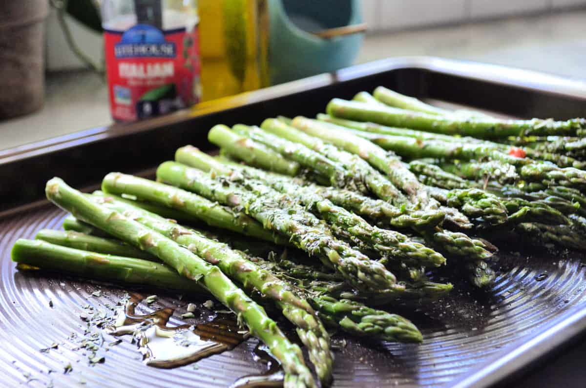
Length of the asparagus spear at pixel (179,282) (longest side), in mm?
170 mm
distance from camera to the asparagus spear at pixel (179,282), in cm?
39.7 cm
